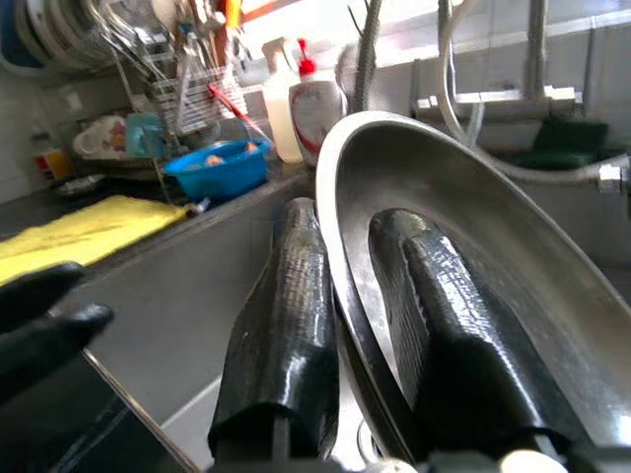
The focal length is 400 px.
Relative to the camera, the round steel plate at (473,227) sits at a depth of 21.2 cm.
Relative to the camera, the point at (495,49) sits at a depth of 43.5 cm.
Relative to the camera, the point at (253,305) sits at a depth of 6.5 cm.
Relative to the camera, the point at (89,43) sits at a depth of 64.4 cm.
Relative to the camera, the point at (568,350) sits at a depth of 19.2 cm.
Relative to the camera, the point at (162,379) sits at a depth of 49.8 cm.
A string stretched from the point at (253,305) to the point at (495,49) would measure 47.8 cm.
